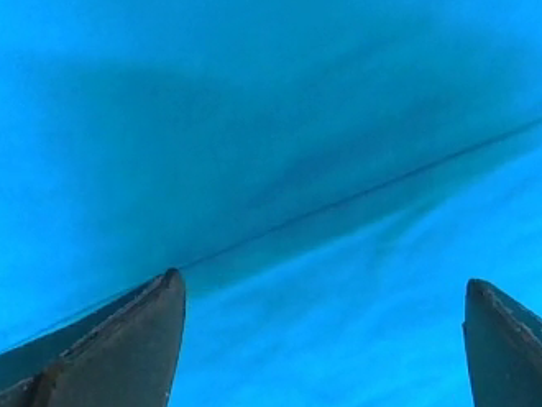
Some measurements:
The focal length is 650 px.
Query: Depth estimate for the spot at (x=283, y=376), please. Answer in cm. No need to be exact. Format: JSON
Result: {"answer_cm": 21}
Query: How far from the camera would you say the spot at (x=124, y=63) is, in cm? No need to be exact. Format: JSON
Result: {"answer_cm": 14}
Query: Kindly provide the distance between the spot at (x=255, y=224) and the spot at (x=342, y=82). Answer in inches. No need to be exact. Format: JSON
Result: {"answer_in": 2}
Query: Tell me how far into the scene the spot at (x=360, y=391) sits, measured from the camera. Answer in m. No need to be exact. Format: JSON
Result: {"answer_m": 0.22}
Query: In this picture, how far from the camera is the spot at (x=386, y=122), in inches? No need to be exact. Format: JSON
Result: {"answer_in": 6}
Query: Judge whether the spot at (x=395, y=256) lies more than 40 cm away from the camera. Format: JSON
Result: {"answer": false}
